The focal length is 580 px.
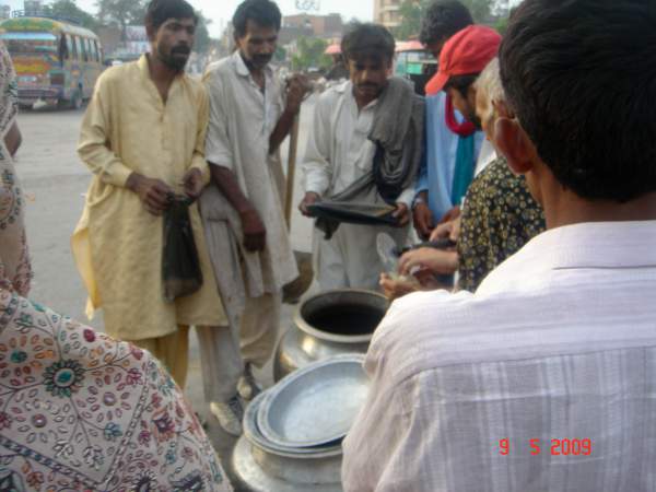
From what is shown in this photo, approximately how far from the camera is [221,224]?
9.12ft

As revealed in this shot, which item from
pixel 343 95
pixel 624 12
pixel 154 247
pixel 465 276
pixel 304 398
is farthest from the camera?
pixel 343 95

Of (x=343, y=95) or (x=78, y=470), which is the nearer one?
(x=78, y=470)

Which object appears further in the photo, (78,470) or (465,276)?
(465,276)

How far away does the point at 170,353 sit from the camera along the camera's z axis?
2.85 metres

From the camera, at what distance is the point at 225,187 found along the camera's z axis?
2.72m

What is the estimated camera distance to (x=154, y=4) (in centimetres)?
263

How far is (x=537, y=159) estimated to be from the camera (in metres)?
0.76

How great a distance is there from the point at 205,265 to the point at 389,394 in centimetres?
210

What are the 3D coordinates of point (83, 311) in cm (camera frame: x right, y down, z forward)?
(-191, 51, 455)

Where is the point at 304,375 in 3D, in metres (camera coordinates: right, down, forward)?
(-0.08, 0.43, 1.92)

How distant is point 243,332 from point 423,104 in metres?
1.56

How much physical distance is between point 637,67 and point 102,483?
0.92 m

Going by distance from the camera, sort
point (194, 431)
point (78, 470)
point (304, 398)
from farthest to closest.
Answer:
point (304, 398) → point (194, 431) → point (78, 470)

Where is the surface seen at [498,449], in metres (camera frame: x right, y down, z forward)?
(0.20, 0.24, 0.68)

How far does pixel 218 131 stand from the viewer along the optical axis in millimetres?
2727

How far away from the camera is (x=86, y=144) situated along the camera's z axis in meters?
2.53

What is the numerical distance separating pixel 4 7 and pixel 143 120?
216 cm

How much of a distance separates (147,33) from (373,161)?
123cm

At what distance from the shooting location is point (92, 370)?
913 millimetres

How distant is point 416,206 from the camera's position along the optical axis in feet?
9.45

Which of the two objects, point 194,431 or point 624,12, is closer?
point 624,12

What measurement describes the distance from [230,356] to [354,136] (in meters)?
1.29
